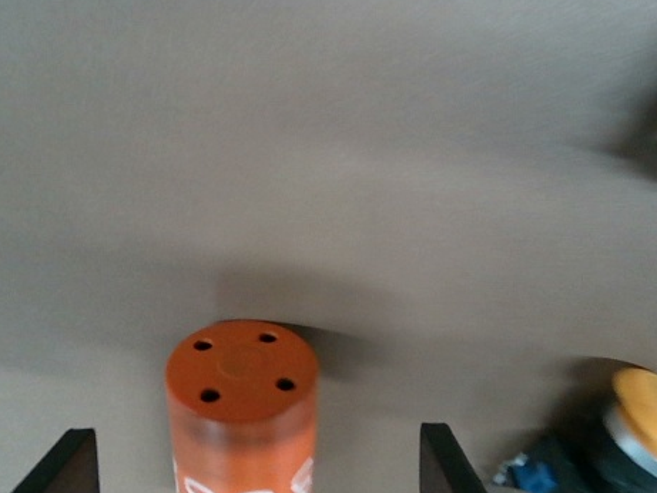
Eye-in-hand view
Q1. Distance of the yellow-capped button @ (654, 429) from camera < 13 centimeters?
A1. No.

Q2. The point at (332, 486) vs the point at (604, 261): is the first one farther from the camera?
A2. Yes.

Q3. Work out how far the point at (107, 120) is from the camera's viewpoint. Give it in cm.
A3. About 14.6 centimeters.

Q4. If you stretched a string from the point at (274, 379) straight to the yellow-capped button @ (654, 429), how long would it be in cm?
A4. About 11.6 centimeters.

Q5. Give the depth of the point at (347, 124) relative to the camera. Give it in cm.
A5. About 15.0 centimeters.

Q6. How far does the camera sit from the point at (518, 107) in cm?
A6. About 14.9 centimeters.

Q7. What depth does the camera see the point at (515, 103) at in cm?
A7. About 14.8 centimeters.

